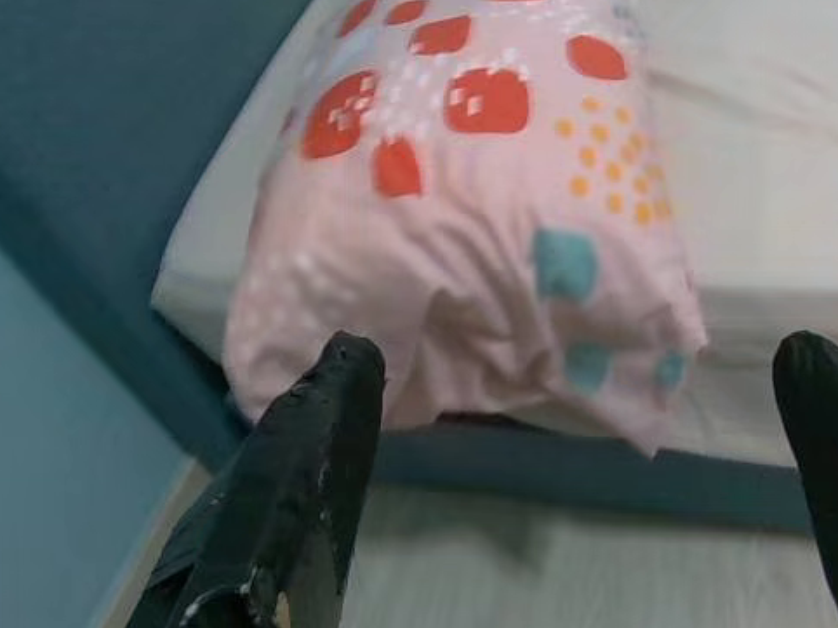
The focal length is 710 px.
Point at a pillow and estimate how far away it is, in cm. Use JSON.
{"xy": [466, 211], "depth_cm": 47.5}
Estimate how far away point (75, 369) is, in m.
0.77
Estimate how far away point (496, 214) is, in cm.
47.4
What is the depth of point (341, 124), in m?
0.53
